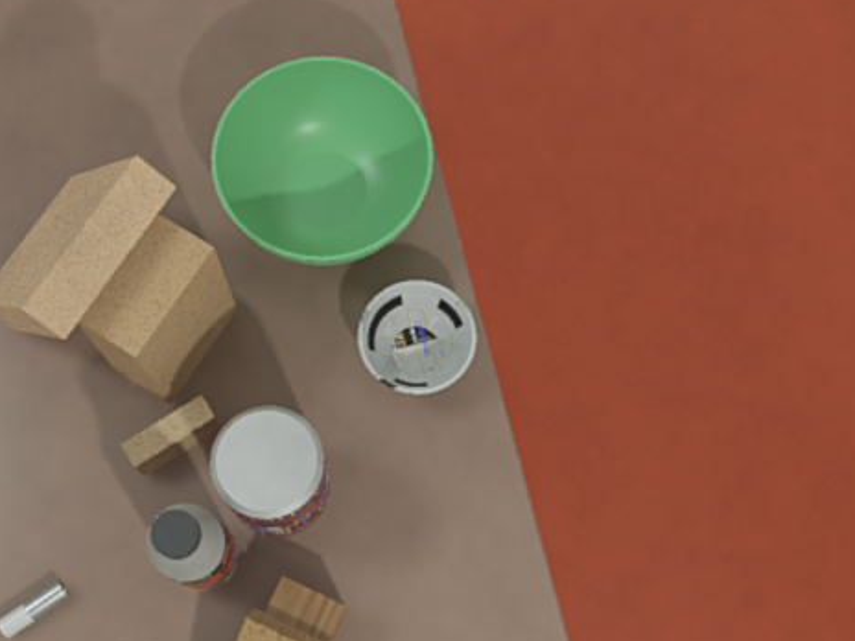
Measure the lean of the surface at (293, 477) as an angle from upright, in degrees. 90
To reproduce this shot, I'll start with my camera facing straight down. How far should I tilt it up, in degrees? 17
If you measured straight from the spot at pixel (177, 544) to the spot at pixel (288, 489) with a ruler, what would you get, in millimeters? 80
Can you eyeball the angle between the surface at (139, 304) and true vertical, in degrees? 90
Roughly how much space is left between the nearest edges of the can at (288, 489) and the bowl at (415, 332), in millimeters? 65
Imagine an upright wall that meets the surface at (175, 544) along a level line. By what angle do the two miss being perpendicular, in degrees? 1
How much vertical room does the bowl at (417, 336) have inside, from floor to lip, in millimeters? 36
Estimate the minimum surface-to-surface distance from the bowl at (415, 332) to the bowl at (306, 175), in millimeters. 28
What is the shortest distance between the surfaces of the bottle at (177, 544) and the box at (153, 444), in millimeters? 49
